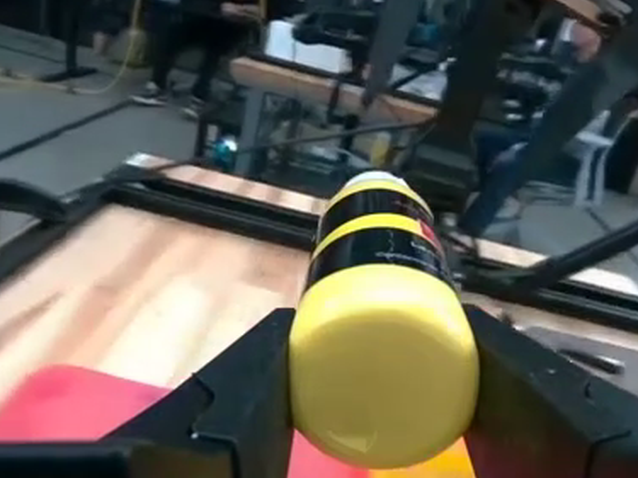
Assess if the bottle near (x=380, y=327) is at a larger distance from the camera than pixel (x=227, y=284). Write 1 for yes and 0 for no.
0
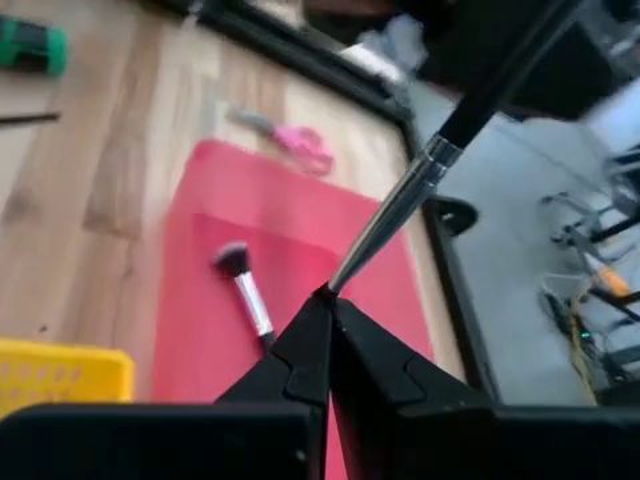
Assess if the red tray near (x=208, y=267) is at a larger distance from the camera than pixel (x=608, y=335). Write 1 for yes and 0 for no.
0
